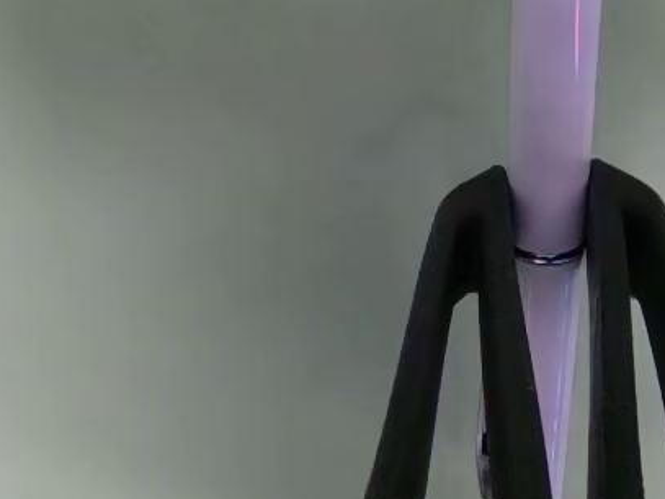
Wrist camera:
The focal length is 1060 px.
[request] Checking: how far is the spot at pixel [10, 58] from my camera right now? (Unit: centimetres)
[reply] That's 13.8 cm.
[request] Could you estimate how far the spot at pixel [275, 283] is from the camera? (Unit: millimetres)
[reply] It's roughly 151 mm from the lens.
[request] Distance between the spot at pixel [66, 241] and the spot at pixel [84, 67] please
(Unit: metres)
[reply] roughly 0.026 m
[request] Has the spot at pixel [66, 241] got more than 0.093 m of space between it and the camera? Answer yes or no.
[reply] yes
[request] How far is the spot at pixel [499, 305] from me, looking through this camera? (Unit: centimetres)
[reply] 12.1 cm, roughly.
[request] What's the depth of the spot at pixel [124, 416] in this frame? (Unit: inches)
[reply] 6.5 in, roughly.
